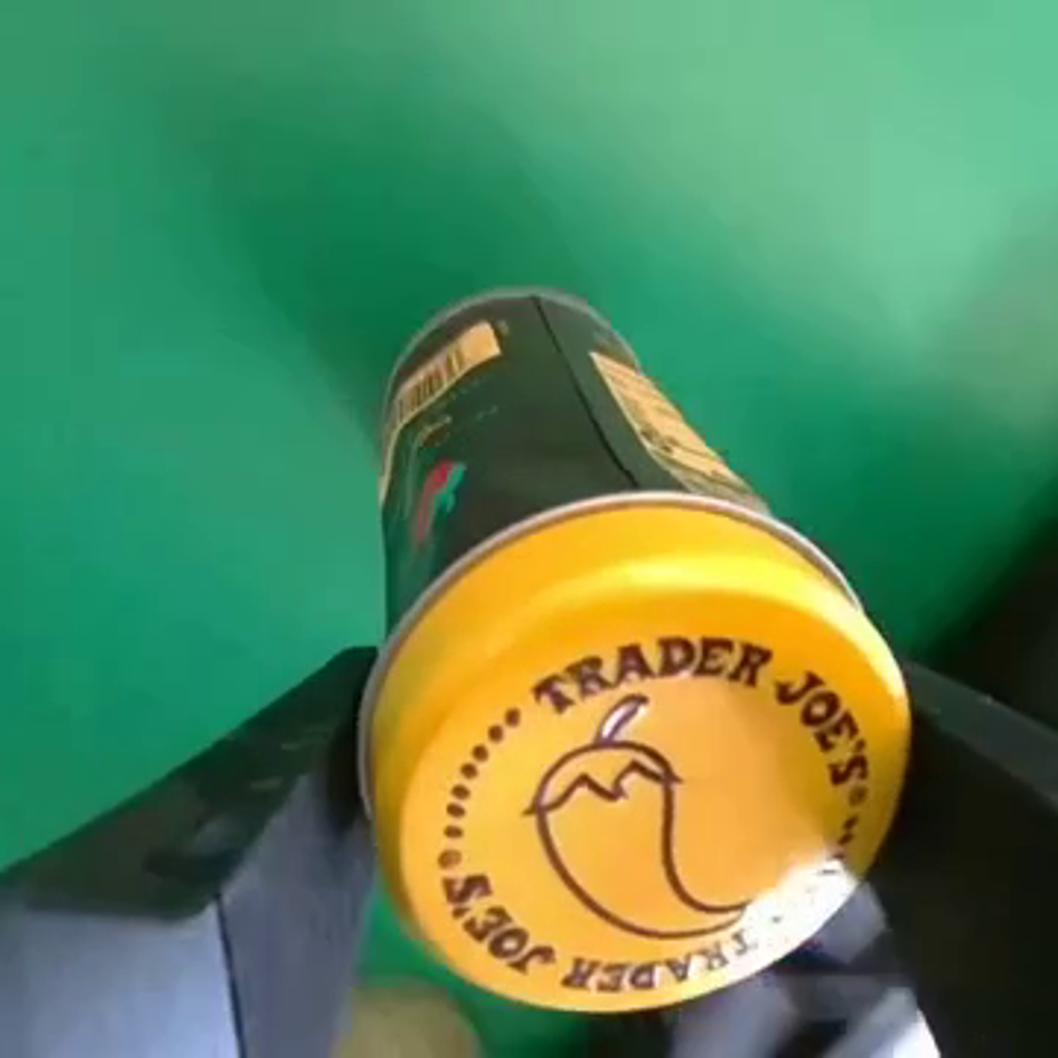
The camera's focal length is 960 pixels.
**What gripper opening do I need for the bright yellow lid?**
4.4 centimetres.

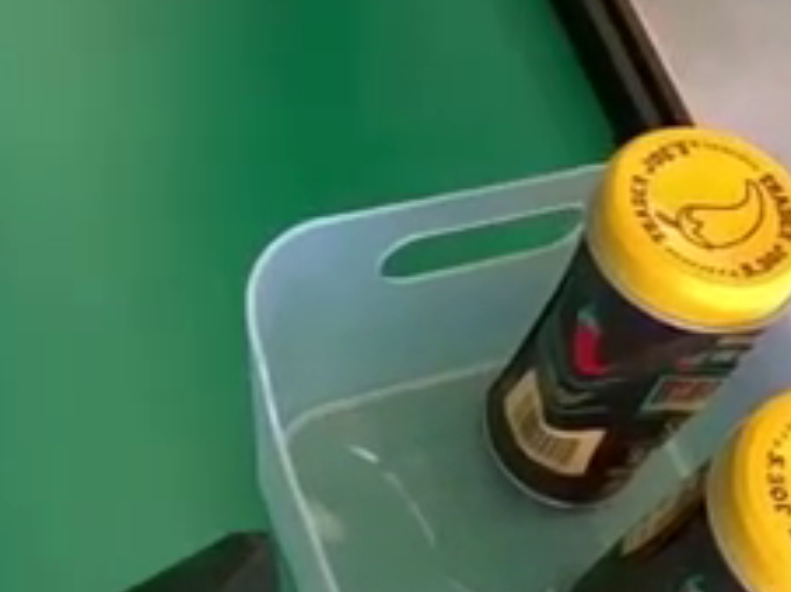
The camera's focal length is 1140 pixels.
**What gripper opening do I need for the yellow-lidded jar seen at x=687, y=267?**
4.4 centimetres.

